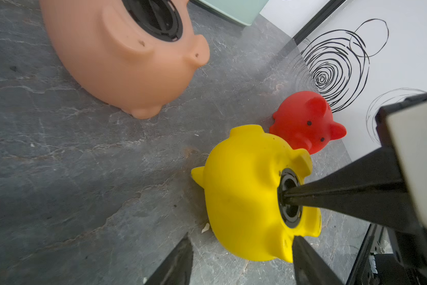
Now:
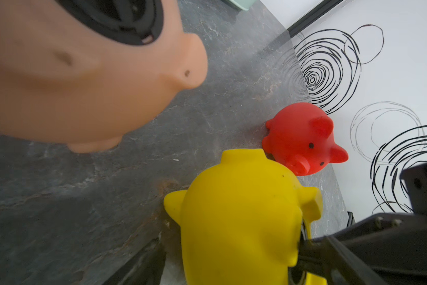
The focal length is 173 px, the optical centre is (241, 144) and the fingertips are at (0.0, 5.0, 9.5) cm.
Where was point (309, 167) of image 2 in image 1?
[311, 144]
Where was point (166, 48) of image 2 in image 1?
[184, 43]
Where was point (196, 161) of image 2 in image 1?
[211, 138]
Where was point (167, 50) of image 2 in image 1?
[185, 44]
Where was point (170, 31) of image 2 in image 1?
[187, 34]
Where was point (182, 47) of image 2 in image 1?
[193, 42]
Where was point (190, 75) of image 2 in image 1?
[198, 56]
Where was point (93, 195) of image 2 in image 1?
[144, 149]
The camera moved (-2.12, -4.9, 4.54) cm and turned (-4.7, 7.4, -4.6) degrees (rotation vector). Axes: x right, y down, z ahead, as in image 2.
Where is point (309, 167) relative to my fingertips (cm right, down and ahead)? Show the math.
Same point in image 1: (311, 144)
Lens distortion: small
Without the rotation = (311, 144) rotated by (4.7, -7.4, 4.6) degrees = (287, 135)
Parallax in y = 135 - 167 = -32 px
Pixels from centre = 135 - 144 = -9 px
Depth = (focal length * move down - pixels from centre * move ahead) / parallax = (173 * (-4.9) - (-9) * 4.54) / (-32) = (-847.7 - (-40.86)) / (-32) = -806.84 / (-32) = 25.2 cm
Right of the camera ~ 10.0 cm
Down from the camera ~ 3.1 cm
From the fingertips = (right, down, depth) - fingertips = (10.0, 3.1, 25.2) - (0.0, 5.0, 9.5) = (10.0, -1.9, 15.7) cm
Between the fingers? no
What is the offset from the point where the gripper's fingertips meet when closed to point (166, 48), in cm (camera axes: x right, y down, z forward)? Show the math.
Same point in image 1: (184, 43)
Lens distortion: small, but non-square pixels can throw off triangulation
Estimated depth ~ 7.8 cm
Right of the camera ~ -3.4 cm
Down from the camera ~ -4.1 cm
From the fingertips = (right, down, depth) - fingertips = (-3.4, -4.1, 7.8) - (0.0, 5.0, 9.5) = (-3.4, -9.1, -1.7) cm
Between the fingers? no
